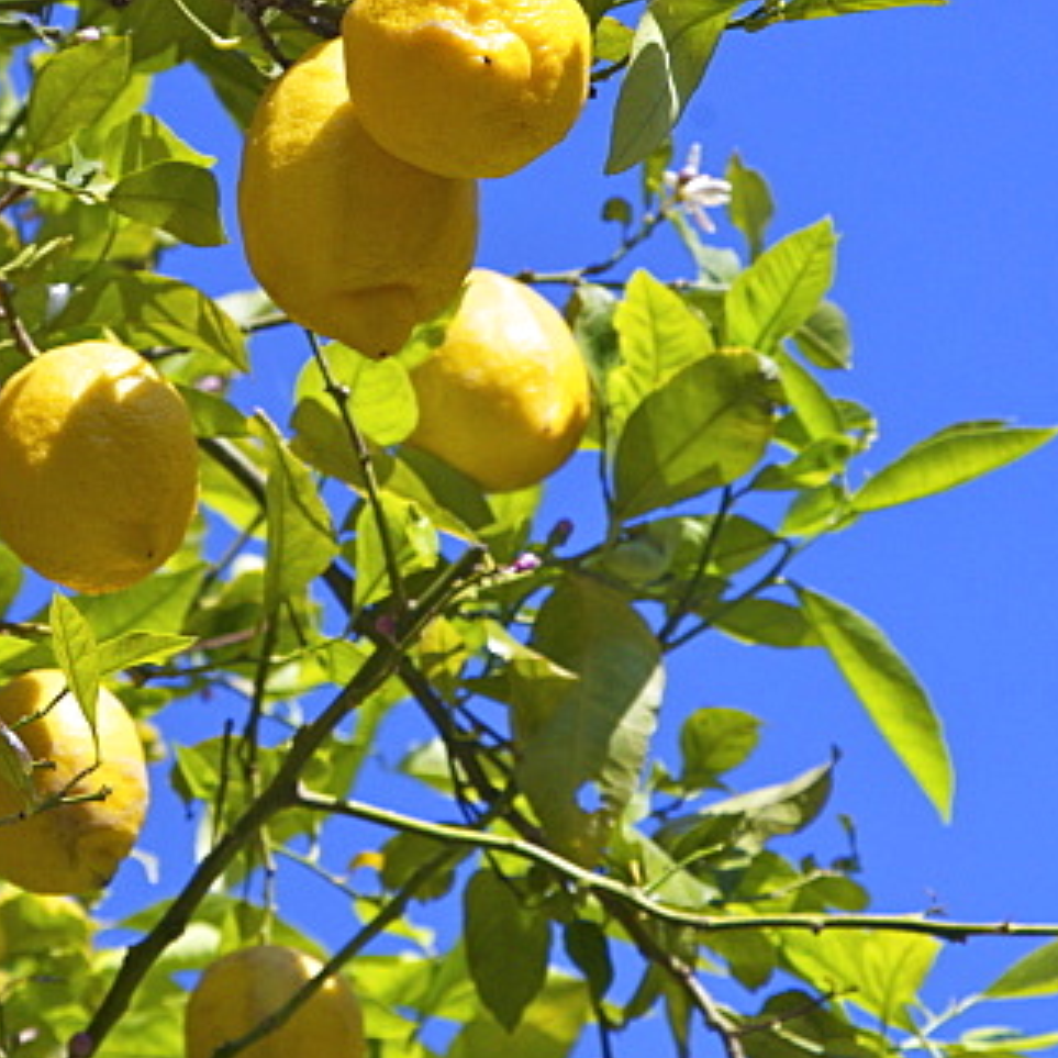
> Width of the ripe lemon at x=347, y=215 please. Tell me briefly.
0.06 m, roughly.
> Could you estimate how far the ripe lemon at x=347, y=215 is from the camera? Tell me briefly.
Estimated at 1.23 m.
